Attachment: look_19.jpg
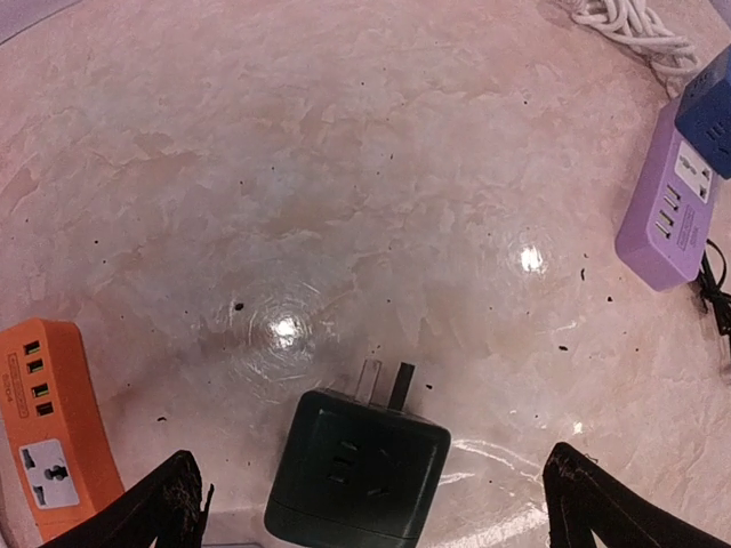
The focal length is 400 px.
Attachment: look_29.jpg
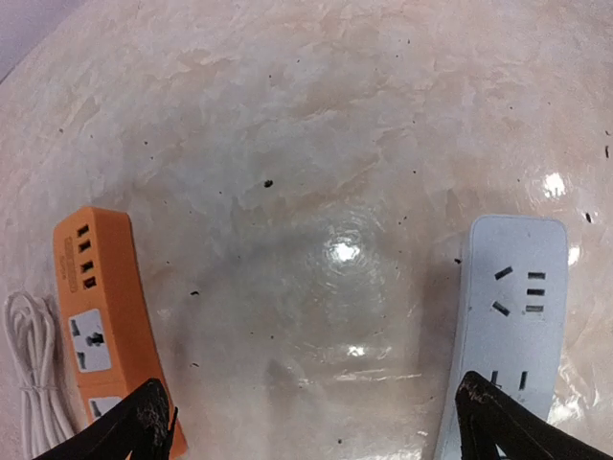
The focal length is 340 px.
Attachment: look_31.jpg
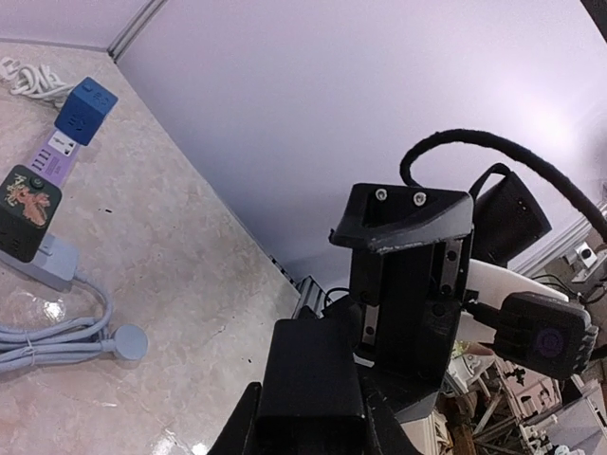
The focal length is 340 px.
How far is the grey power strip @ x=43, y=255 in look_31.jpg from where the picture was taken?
25.3 cm
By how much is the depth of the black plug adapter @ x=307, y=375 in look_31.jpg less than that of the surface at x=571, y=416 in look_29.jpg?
3.3 cm
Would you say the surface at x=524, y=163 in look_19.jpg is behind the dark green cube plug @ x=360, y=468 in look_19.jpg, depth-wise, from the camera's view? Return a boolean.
true
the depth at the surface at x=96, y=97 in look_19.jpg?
21.8 cm
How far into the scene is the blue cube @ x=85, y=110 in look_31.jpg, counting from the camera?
34.0 cm
